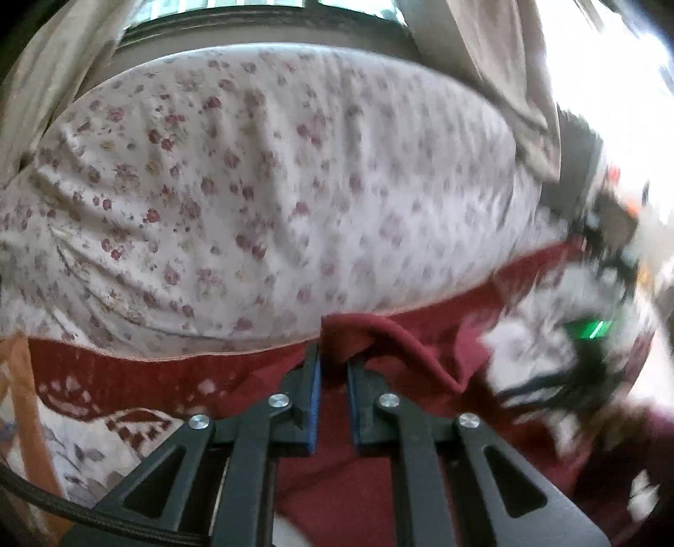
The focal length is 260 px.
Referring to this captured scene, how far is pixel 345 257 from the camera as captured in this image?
454 millimetres

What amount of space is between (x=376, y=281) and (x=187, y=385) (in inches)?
14.94

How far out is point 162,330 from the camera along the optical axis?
1.170ft

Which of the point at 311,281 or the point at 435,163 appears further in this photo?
the point at 435,163

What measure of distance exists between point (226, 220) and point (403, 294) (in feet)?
1.184

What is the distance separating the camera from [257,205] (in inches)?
15.37

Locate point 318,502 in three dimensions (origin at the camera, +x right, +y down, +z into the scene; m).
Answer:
(-0.017, 0.235, 0.202)

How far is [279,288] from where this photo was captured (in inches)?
16.48

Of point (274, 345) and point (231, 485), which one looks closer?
point (231, 485)

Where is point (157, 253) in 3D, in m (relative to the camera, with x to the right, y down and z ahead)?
(-0.290, -0.048, 0.353)

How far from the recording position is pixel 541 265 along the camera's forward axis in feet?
1.828

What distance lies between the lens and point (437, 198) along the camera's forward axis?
0.547 metres

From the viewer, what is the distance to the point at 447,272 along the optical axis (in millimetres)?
546

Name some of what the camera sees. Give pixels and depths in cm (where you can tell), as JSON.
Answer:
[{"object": "red garment", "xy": [358, 333]}, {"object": "floral white bedsheet", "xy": [253, 189], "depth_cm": 38.3}]

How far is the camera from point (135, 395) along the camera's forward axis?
295 mm

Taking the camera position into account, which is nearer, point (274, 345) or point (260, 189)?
point (260, 189)

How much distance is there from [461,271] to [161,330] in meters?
0.632

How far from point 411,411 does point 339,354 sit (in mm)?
42
